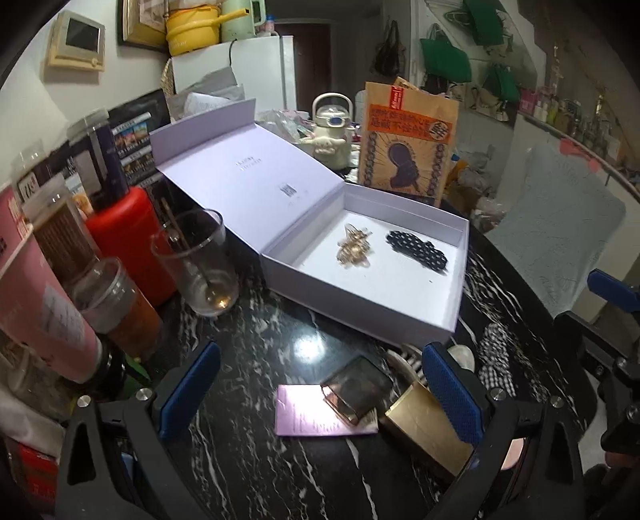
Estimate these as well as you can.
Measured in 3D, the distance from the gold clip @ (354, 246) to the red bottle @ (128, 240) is 29.1 centimeters.
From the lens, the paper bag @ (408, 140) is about 33.3 centimeters away.
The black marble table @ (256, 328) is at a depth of 27.4 centimeters.
